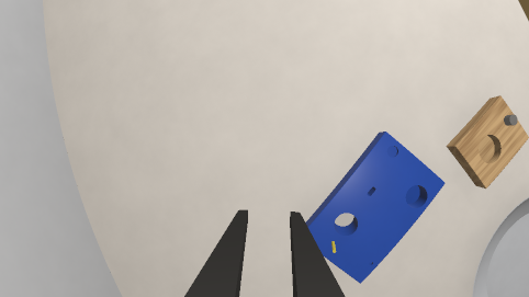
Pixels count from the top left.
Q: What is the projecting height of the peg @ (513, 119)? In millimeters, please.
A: 16
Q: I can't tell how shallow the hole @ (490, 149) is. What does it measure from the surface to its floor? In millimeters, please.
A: 19
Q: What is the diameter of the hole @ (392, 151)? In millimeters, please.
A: 15
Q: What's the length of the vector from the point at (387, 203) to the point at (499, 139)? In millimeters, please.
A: 189
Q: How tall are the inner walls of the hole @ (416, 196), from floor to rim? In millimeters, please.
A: 30
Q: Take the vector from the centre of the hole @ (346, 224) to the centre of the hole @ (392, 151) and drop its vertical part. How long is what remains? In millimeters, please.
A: 107
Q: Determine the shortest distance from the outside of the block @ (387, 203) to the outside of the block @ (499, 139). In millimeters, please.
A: 45
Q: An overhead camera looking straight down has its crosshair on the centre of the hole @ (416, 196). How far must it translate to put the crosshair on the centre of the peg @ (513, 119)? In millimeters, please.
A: 179
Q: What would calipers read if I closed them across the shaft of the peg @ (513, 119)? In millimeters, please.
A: 15
